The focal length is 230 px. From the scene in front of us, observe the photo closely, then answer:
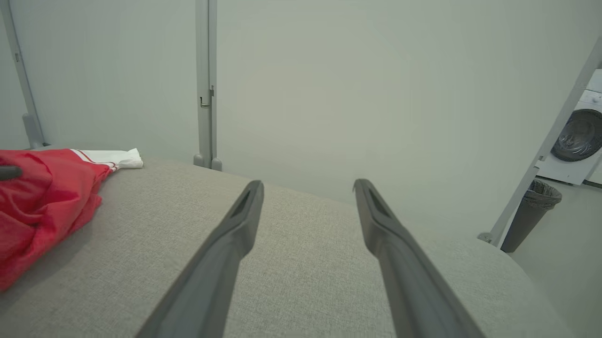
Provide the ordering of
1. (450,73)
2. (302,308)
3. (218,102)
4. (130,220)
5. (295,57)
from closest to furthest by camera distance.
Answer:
1. (302,308)
2. (130,220)
3. (450,73)
4. (295,57)
5. (218,102)

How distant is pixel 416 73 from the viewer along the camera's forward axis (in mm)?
569

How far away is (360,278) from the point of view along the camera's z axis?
0.29m

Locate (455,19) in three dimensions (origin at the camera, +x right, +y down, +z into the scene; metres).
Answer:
(0.345, -0.335, 0.509)

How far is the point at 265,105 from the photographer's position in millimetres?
706

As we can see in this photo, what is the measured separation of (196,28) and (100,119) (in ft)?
1.92

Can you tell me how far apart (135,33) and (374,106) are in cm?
77.7

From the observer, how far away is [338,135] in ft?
2.23

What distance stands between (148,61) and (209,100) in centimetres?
24.2

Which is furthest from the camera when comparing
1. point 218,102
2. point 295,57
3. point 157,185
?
point 218,102

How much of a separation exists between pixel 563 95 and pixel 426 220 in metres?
0.43

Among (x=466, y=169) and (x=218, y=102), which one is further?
(x=218, y=102)

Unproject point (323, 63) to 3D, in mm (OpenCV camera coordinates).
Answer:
(61, -279, 619)

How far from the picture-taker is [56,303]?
0.665ft

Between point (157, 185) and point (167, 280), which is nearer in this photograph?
point (167, 280)

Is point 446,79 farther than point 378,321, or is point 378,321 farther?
point 446,79

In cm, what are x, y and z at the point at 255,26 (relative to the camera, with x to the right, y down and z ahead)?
(-12.3, -38.9, 63.2)

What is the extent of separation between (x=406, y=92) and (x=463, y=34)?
16.5 cm

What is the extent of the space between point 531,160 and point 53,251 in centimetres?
91.3

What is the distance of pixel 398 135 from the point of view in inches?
24.89

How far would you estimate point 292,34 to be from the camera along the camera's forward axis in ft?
2.02

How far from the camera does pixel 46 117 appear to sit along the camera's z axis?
99.4 centimetres

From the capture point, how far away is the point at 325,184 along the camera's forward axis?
0.75 metres
